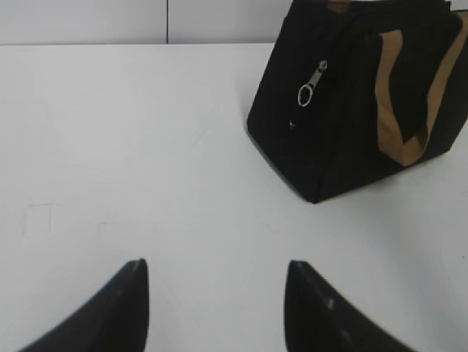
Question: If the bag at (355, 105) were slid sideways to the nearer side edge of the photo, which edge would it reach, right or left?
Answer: Right.

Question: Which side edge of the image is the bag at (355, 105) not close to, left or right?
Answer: Left.

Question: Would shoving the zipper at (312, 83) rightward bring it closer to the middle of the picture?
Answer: No.

